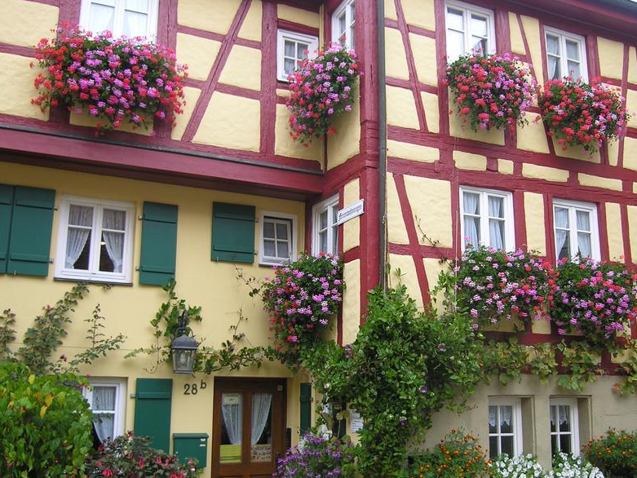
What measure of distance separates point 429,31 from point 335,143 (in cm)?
191

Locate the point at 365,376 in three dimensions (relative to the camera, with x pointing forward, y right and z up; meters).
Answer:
(7.90, 0.52, -1.51)

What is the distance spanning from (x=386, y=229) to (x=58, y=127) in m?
4.07

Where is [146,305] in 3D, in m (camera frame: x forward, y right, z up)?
(9.22, -2.16, -0.84)

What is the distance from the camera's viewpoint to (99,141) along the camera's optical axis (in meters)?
8.85

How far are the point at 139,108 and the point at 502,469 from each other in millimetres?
6144

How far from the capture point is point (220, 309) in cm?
958

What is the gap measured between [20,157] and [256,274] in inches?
127

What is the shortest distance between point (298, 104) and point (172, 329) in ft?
10.8

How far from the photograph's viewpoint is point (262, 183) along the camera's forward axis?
9.51 m

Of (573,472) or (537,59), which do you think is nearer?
(573,472)

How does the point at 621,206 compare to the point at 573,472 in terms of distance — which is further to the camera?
the point at 621,206

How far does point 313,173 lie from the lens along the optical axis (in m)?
9.84

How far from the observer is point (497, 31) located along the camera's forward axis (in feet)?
33.2

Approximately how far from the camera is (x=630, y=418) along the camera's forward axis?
31.5ft

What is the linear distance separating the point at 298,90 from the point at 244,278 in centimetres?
257

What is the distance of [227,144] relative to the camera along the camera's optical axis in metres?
9.56

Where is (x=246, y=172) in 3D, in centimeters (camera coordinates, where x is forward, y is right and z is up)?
(947, -92, 85)

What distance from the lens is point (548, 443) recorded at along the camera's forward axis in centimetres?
901

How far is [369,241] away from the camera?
8.51m
